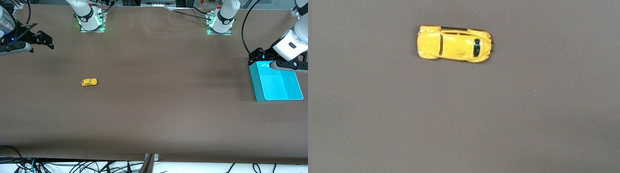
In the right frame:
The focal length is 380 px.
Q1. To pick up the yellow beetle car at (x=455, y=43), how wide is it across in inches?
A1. 1.8 inches

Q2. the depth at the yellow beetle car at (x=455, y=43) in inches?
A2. 20.9 inches

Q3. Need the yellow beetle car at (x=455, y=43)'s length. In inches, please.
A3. 4.3 inches

